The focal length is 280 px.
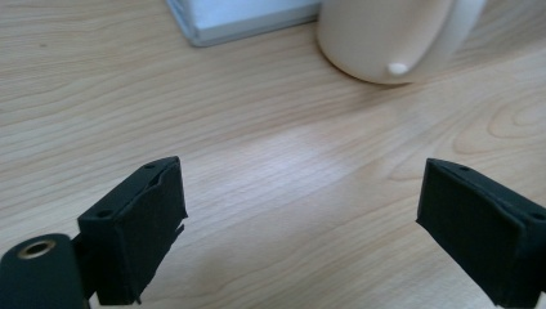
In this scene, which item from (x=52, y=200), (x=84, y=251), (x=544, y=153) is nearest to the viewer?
(x=84, y=251)

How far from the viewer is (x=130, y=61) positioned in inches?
6.98

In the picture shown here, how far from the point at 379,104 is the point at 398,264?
94mm

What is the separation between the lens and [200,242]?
0.397ft

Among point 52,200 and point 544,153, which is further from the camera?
point 544,153

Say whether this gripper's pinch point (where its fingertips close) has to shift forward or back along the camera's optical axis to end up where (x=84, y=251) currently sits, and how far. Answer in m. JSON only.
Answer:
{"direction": "back", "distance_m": 0.052}

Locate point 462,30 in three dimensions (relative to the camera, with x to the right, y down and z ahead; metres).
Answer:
(0.076, -0.050, 0.111)

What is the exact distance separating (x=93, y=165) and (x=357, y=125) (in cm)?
14.1

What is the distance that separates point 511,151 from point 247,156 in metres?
0.151

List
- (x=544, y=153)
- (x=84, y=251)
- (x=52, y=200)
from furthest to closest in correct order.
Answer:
(x=544, y=153) → (x=52, y=200) → (x=84, y=251)

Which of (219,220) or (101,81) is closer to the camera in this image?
(219,220)

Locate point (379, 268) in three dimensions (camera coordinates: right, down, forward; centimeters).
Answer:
(4.6, 4.9, 12.0)

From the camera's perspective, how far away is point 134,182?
0.245ft

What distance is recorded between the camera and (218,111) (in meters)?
0.161

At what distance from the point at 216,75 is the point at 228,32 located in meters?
0.034

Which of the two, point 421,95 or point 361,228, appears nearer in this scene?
point 361,228

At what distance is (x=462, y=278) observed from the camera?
0.120 meters

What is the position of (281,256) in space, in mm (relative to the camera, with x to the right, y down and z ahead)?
(4, 44, 120)

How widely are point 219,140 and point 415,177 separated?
105 mm

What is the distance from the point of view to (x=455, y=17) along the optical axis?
10.8 cm

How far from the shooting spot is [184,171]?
0.139m

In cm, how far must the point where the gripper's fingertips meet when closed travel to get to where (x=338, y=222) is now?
3.6

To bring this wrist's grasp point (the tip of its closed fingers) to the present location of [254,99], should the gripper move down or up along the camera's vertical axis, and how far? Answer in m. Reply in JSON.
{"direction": "up", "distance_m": 0.040}

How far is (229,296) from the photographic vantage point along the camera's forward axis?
0.362ft

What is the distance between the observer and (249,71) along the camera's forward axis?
0.180 m

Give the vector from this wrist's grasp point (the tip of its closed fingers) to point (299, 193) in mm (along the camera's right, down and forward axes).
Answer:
(3, 12, 23)

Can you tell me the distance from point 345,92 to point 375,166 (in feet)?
0.180
